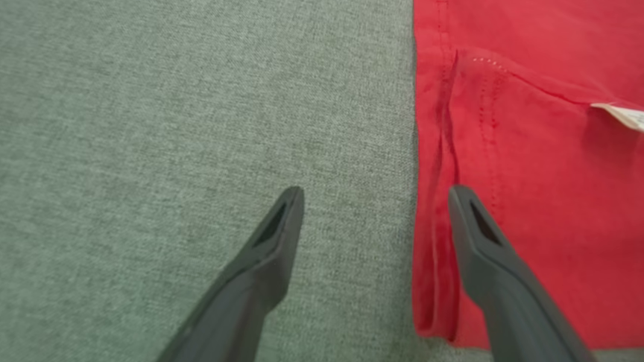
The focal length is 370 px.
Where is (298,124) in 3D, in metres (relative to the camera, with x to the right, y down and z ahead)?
(-0.008, -0.020, 0.132)

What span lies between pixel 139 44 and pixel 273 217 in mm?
96

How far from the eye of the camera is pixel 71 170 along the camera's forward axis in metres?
0.119

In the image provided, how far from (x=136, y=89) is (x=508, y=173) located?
0.135 metres

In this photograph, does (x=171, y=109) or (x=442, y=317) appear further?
(x=171, y=109)

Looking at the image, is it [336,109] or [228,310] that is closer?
[228,310]

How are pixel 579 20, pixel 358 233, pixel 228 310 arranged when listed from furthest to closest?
pixel 579 20 > pixel 358 233 > pixel 228 310

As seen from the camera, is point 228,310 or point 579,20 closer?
point 228,310

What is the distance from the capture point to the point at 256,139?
0.128m

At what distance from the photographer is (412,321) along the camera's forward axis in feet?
0.344

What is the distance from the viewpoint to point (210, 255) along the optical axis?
0.111 meters

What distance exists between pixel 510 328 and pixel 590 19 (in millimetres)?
200

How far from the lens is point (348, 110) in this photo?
0.449 feet

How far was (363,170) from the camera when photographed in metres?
0.125

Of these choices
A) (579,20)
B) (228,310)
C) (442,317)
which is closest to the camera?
(228,310)

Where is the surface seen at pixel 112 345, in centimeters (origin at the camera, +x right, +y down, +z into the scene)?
(-5.5, 4.4, 10.0)

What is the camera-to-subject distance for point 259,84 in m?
0.139

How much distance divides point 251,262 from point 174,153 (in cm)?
5.9

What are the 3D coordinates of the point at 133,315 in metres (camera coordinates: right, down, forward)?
(-0.051, 0.037, 0.103)

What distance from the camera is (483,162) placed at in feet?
0.403

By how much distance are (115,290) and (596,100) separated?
187 millimetres

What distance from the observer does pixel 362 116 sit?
13.6 cm

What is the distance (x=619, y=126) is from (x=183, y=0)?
18.8 centimetres
